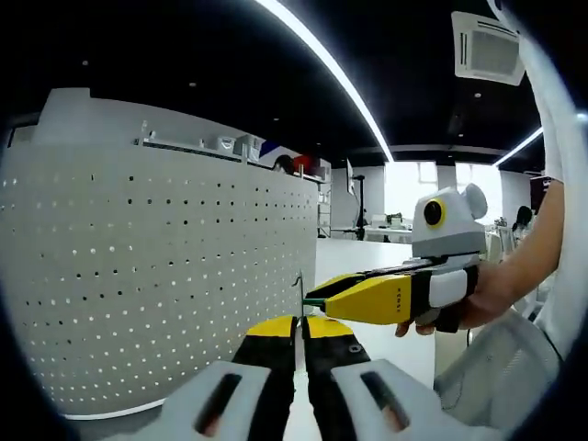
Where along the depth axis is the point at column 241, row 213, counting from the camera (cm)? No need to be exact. The camera sees the point at column 241, row 213 at a depth of 30 centimeters.
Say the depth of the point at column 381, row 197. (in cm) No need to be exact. The point at column 381, row 197 has a depth from the camera of 511 centimeters.
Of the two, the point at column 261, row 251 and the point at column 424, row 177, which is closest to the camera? Between the point at column 261, row 251 and the point at column 424, row 177, the one more in the foreground is the point at column 261, row 251.
